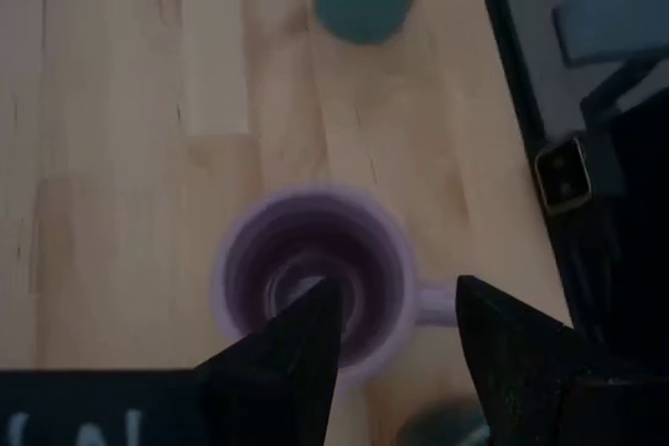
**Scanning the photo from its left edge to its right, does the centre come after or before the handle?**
before

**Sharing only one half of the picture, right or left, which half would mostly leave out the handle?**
left

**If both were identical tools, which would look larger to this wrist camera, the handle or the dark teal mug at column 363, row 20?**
the handle

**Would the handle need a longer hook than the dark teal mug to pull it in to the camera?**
no

